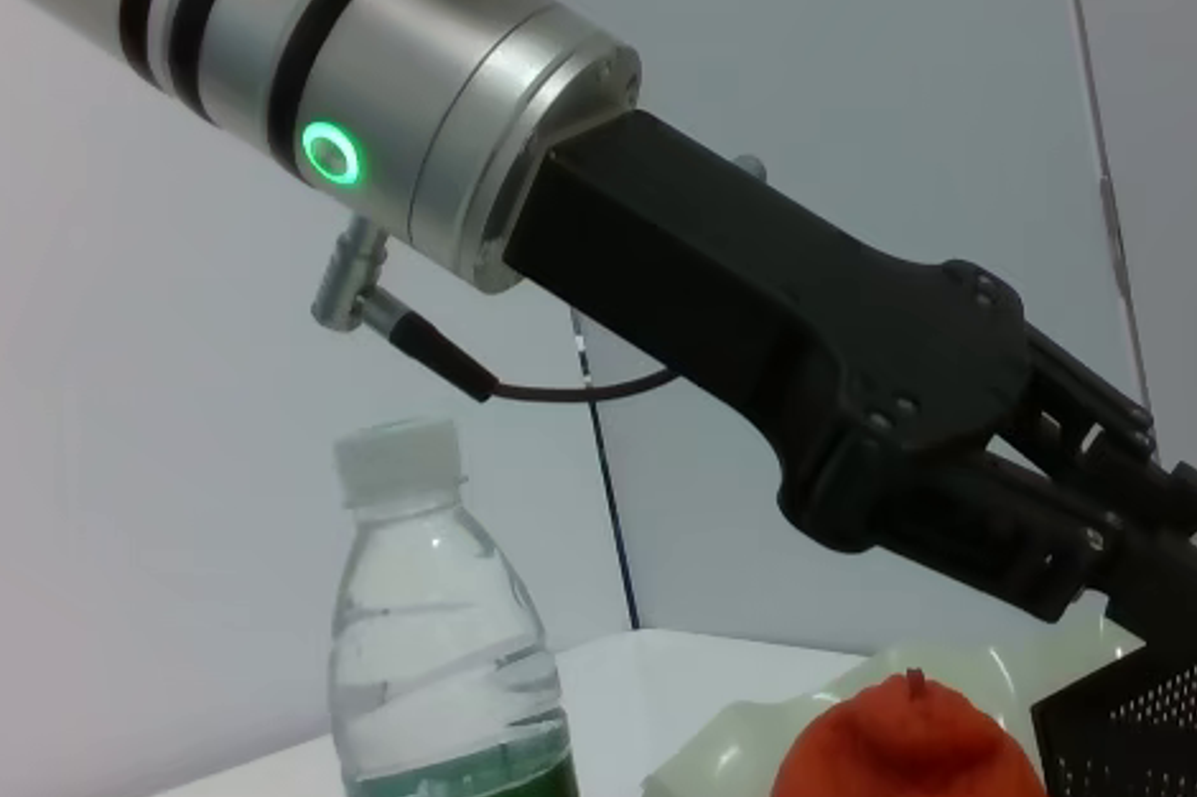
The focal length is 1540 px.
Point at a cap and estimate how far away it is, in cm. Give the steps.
Location: (396, 459)
Endpoints: (340, 471), (458, 450)
Size in the image = sqrt((458 - 340)^2 + (471 - 450)^2) = 120 px
Real size: about 3.0 cm
Distance = focal length * real size / size in the image = 1540 * 3.0 / 120 = 38.5 cm
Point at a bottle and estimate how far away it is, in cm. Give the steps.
Location: (446, 696)
Endpoints: (334, 719), (557, 678)
Size in the image = sqrt((557 - 334)^2 + (719 - 678)^2) = 227 px
Real size: about 5.8 cm
Distance = focal length * real size / size in the image = 1540 * 5.8 / 227 = 39.3 cm
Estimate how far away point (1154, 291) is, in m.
0.603
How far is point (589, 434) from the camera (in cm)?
92.3
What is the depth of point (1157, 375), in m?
0.609
